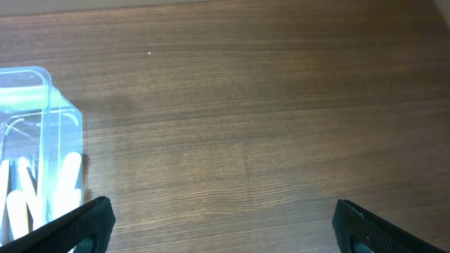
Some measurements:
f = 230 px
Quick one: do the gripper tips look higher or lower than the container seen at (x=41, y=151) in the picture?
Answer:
lower
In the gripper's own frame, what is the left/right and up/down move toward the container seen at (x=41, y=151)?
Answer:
left: 0.190 metres, then down: 0.051 metres
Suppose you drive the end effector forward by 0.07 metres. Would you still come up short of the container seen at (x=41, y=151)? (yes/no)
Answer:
yes
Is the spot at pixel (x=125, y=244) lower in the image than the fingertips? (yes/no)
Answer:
yes
